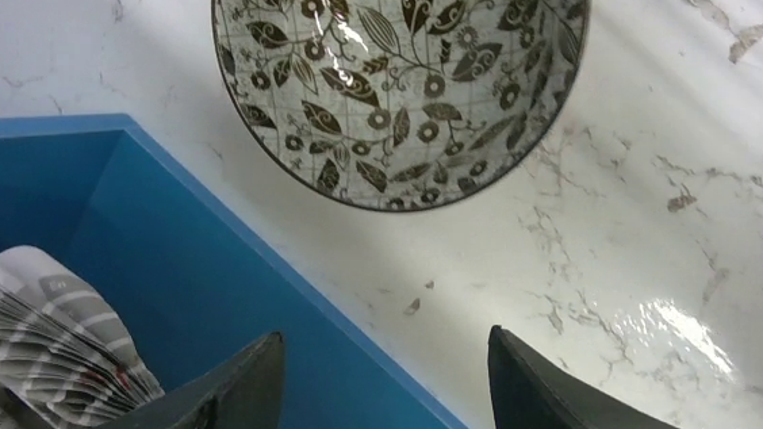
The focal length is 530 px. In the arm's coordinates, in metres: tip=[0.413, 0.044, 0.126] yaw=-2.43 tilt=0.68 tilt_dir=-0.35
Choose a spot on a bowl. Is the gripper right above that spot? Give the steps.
Bowl: pixel (397, 75)
Spot straight below the gripper: (473, 247)
Offset right in the picture ≈ -0.028 m
Offset up in the picture ≈ 0.075 m
Picture right, in the arm's axes = (cos(yaw), sin(yaw)) = (cos(-2.43), sin(-2.43)) = (-0.757, -0.653)
Picture up, in the arm's axes = (-sin(yaw), cos(yaw)) = (0.653, -0.757)
Move = offset right · picture right + offset up · picture up = -0.028 · (-0.757, -0.653) + 0.075 · (0.653, -0.757) = (0.070, -0.038) m
Goal = tip + move = (0.413, 0.044) + (0.070, -0.038) = (0.483, 0.006) m
Length of the move = √(0.070² + (-0.038)²) = 0.080 m
Lined up (within 0.02 m)? 0.080 ≥ 0.02, so no
